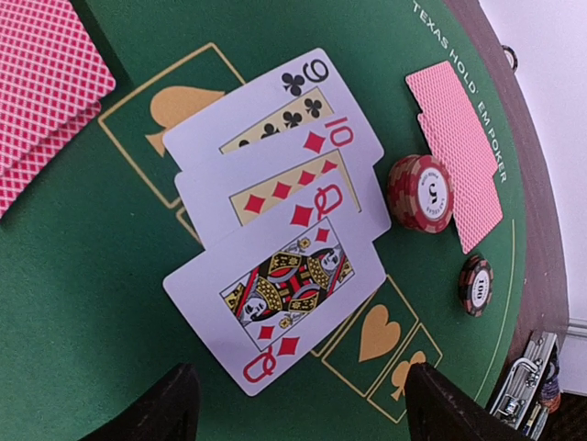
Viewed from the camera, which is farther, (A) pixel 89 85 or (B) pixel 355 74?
(B) pixel 355 74

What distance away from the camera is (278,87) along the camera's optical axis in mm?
125

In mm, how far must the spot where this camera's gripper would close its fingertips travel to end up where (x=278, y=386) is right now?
38

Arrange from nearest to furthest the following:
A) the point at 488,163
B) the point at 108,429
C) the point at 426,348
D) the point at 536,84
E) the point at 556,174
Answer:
the point at 108,429 → the point at 426,348 → the point at 488,163 → the point at 536,84 → the point at 556,174

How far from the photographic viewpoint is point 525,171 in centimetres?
26.4

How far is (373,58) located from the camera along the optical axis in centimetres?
15.3

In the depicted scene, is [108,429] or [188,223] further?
[188,223]

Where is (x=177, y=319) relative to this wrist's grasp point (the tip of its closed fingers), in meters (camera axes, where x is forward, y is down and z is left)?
(0.012, -0.018, 0.046)

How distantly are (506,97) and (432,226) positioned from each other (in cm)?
21.8

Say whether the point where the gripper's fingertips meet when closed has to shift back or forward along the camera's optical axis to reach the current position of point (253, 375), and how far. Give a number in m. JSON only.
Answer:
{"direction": "forward", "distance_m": 0.025}

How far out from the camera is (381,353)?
152 mm

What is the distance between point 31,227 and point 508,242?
1.039 feet

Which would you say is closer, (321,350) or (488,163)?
(321,350)

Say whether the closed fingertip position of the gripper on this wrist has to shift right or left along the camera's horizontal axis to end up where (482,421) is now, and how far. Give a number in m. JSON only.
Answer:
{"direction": "right", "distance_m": 0.043}

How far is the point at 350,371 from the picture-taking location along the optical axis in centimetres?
14.2

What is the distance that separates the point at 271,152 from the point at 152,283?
67 mm

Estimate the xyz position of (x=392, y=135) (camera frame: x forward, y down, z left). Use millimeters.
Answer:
(157, -44, -50)

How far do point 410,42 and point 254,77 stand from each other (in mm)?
118

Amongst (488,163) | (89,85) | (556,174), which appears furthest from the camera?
(556,174)

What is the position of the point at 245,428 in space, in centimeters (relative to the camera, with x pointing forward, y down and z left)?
(11.5, 9.3, 2.3)

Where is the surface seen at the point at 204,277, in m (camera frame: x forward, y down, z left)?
(0.109, 0.021, 0.034)

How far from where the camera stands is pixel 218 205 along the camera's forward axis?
0.367ft

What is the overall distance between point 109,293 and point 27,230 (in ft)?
0.122

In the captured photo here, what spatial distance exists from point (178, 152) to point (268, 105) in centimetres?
4.2

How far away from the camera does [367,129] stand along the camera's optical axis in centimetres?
14.8

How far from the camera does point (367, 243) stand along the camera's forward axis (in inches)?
5.78

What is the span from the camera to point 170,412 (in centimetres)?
6.9
